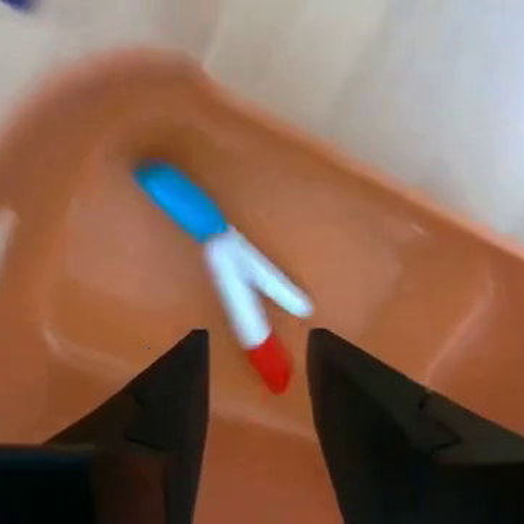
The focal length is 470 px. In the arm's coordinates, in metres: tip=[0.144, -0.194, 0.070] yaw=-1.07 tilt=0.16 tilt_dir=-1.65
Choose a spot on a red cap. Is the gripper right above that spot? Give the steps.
Red cap: pixel (270, 357)
Going straight down, the gripper lands at: (203, 237)
Gap right in the picture ≈ 0.029 m
Gap up in the picture ≈ -0.058 m
Picture right, in the arm's axes = (cos(yaw), sin(yaw)) = (cos(-1.07), sin(-1.07)) = (0.480, -0.877)
Picture up, in the arm's axes = (-sin(yaw), cos(yaw)) = (0.877, 0.480)
Move = gap right · picture right + gap up · picture up = 0.029 · (0.480, -0.877) + (-0.058) · (0.877, 0.480) = (-0.037, -0.053) m
Goal = tip + move = (0.144, -0.194) + (-0.037, -0.053) = (0.107, -0.247) m
Distance to move = √((-0.037)² + (-0.053)²) = 0.065 m
Lined up (within 0.02 m)? 0.065 ≥ 0.02, so no
